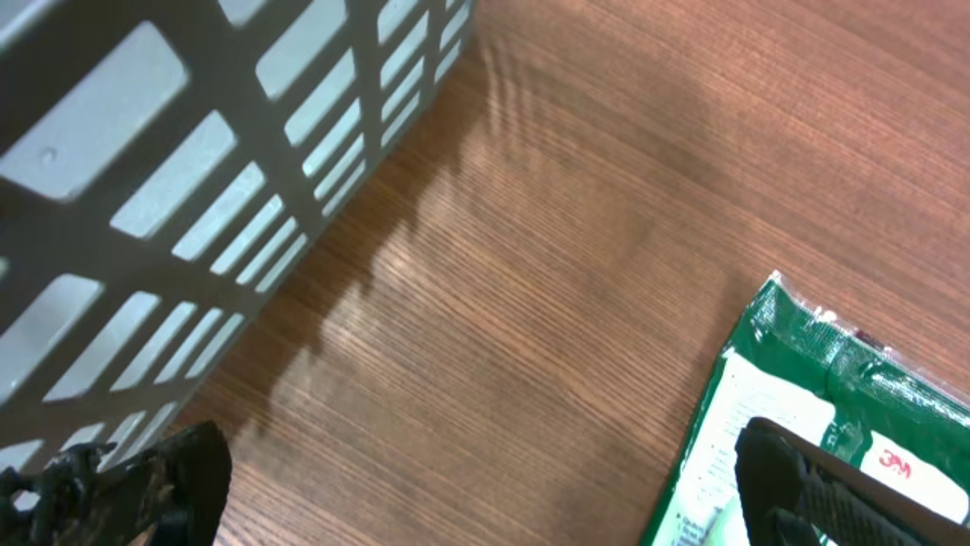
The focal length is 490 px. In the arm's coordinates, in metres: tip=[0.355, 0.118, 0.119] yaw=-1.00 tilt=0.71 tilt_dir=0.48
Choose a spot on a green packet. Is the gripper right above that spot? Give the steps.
Green packet: at (807, 373)
Where the gripper would land: (460, 420)
Gap right in the picture ≈ 0.164 m
Gap up in the picture ≈ 0.022 m
Picture right, in the arm's axes = (cos(yaw), sin(yaw)) = (cos(-1.00), sin(-1.00)) = (0.540, -0.841)
Picture up, in the arm's axes = (-sin(yaw), cos(yaw)) = (0.841, 0.540)
Move = gap right · picture right + gap up · picture up = 0.164 · (0.540, -0.841) + 0.022 · (0.841, 0.540) = (0.107, -0.126) m
Goal = tip + move = (0.355, 0.118) + (0.107, -0.126) = (0.462, -0.008) m
Length of the move = √(0.107² + (-0.126)²) = 0.165 m
Lined up (within 0.02 m)? 0.165 ≥ 0.02, so no
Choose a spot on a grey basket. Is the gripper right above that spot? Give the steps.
Grey basket: at (206, 114)
Where the gripper would land: (460, 420)
Gap right in the picture ≈ -0.053 m
Gap up in the picture ≈ 0.059 m
Picture right, in the arm's axes = (cos(yaw), sin(yaw)) = (cos(-1.00), sin(-1.00)) = (0.540, -0.841)
Picture up, in the arm's axes = (-sin(yaw), cos(yaw)) = (0.841, 0.540)
Move = gap right · picture right + gap up · picture up = -0.053 · (0.540, -0.841) + 0.059 · (0.841, 0.540) = (0.021, 0.076) m
Goal = tip + move = (0.355, 0.118) + (0.021, 0.076) = (0.376, 0.194) m
Length of the move = √(0.021² + 0.076²) = 0.079 m
Lined up (within 0.02 m)? 0.079 ≥ 0.02, so no
